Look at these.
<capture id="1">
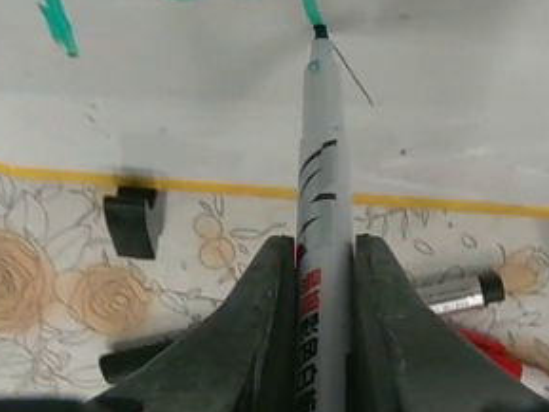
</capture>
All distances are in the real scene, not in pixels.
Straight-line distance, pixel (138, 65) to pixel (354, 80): 54 millimeters.
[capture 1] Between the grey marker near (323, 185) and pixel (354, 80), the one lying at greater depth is pixel (354, 80).
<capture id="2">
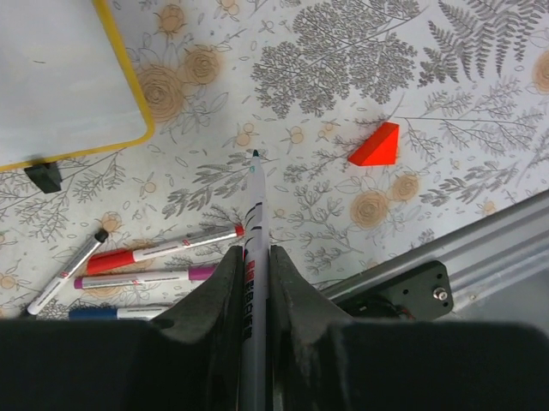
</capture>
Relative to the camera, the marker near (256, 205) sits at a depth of 157 millimeters.
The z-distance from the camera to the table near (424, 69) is 333 millimeters.
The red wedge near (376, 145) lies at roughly 323 millimeters from the camera.
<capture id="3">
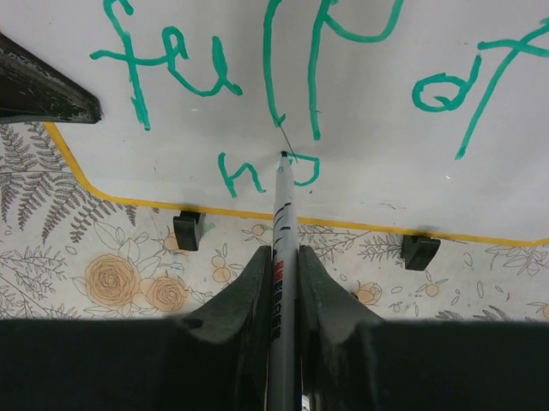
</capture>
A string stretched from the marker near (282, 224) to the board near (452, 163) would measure 99 millimeters.
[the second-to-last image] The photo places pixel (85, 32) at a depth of 191 millimeters.
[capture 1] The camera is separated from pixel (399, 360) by 91 millimeters.
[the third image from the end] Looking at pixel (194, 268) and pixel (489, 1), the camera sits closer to pixel (489, 1).
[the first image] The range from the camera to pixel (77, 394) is 310 millimeters.
